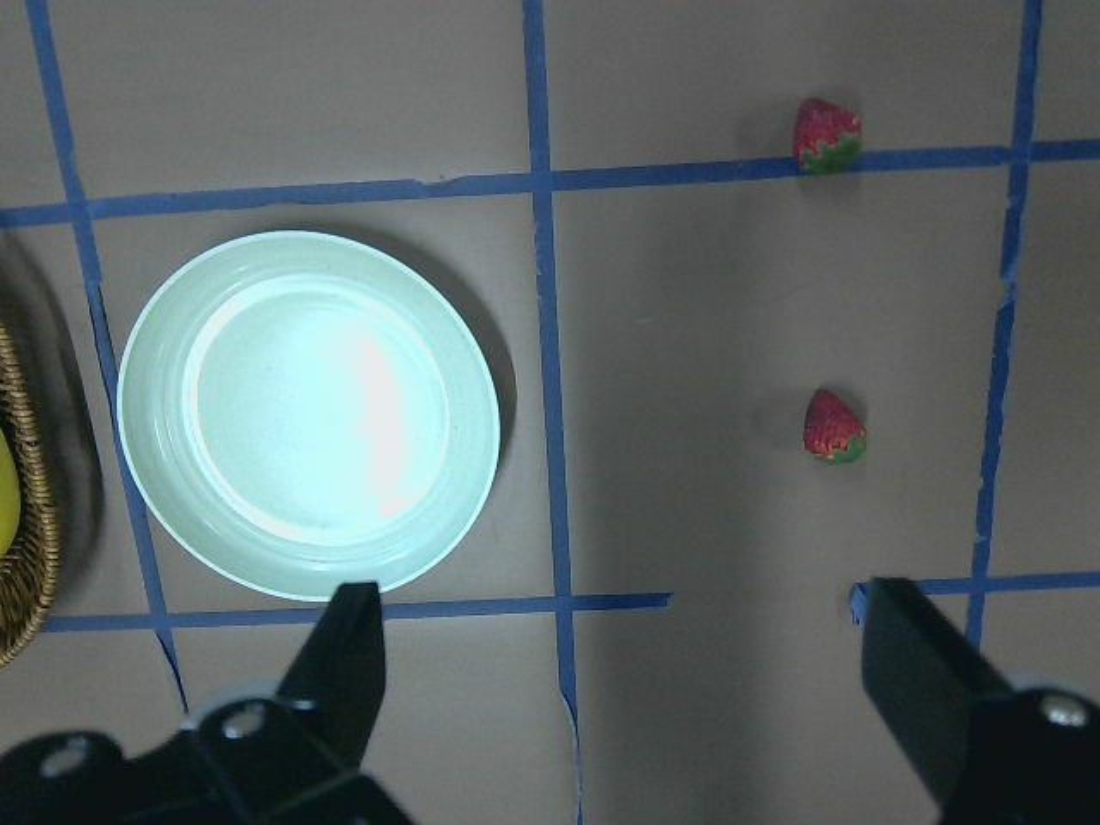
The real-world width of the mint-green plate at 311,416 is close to 0.196 m.
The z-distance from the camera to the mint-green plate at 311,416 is 0.434 m.
